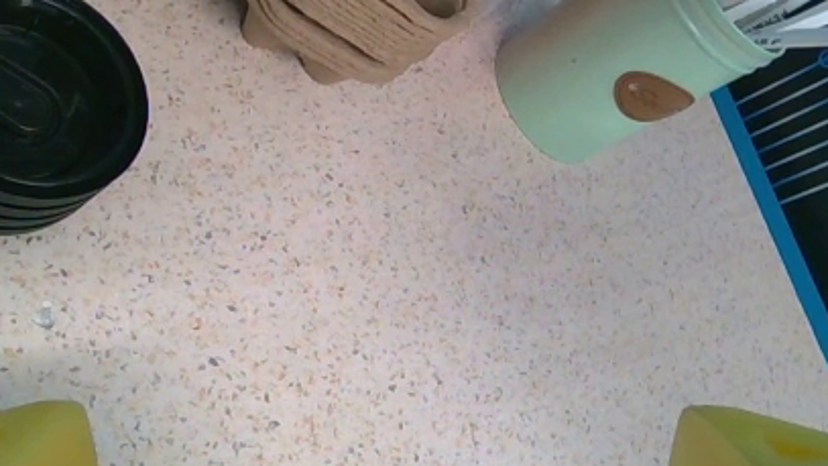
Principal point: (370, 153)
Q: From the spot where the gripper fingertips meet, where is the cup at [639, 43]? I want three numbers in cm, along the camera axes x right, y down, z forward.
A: (16.2, -10.1, 38.4)
